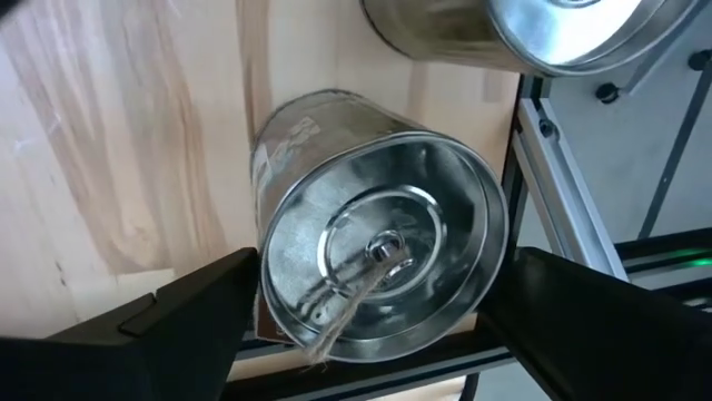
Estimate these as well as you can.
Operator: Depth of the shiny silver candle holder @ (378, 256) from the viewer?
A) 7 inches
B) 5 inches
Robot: B
